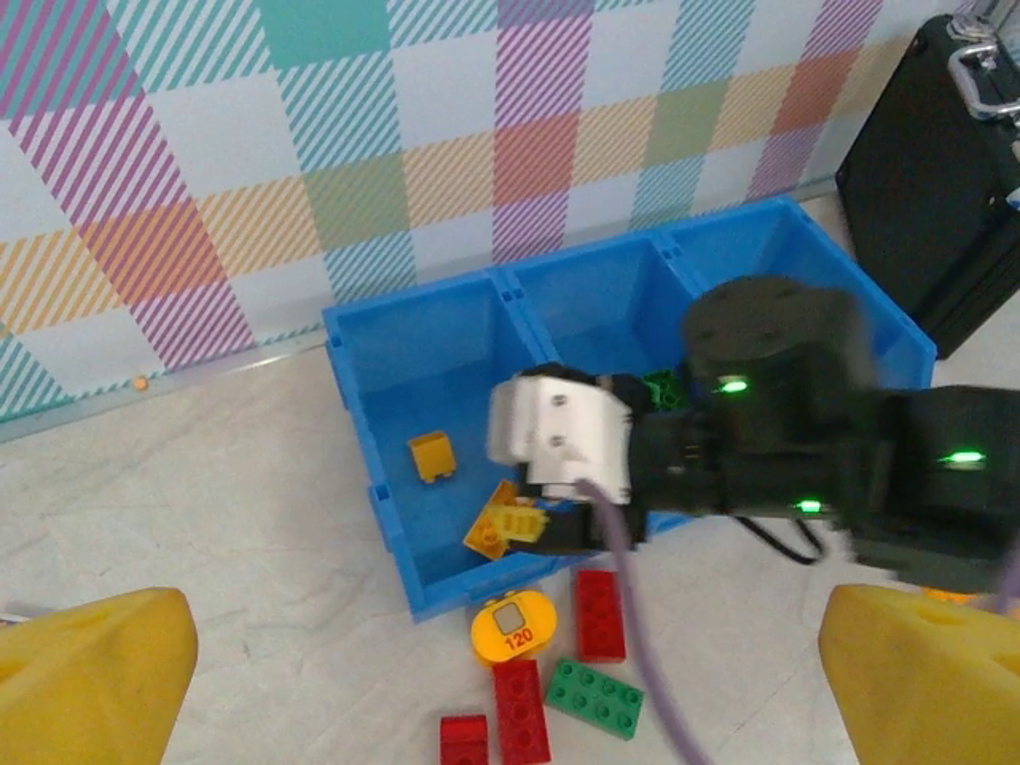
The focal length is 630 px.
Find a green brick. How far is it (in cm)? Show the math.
Pixel: (582, 692)
Edge pixels: (551, 678), (639, 717)
Size in pixels = sqrt((639 - 551)^2 + (717 - 678)^2) = 96 px
Physical size: about 6.4 cm
Distance from the camera = focal length * physical size / size in pixels = 630 * 6.4 / 96 = 42.0 cm
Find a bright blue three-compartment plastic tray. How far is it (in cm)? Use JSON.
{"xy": [419, 354], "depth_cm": 57.6}
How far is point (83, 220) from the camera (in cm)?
47.2
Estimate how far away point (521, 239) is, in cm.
68.7
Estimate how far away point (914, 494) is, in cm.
25.3
